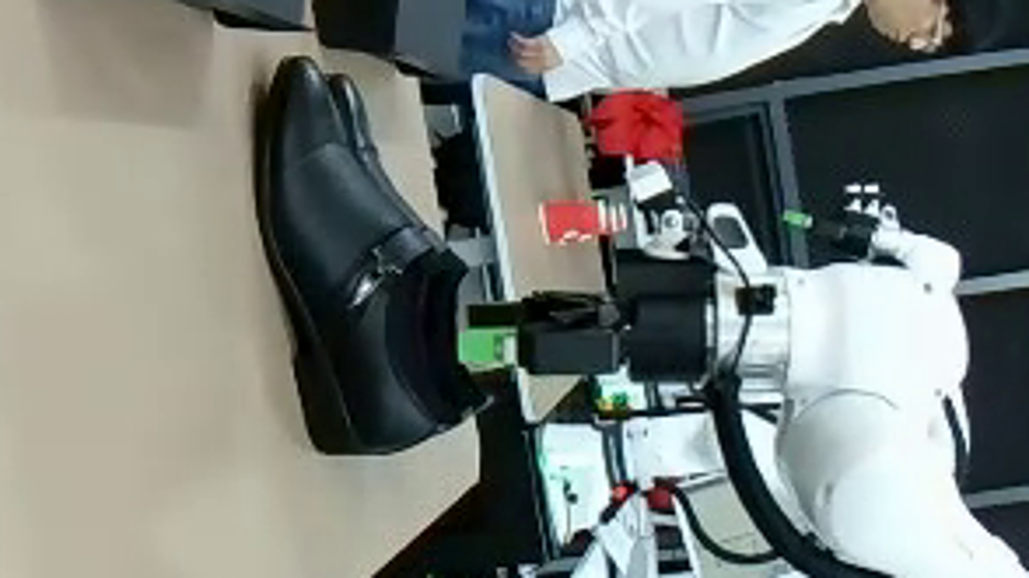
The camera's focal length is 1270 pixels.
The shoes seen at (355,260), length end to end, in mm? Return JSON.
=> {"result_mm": 268}
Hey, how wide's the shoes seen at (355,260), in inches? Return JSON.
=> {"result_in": 4.5}
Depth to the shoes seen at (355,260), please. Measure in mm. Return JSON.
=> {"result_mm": 808}
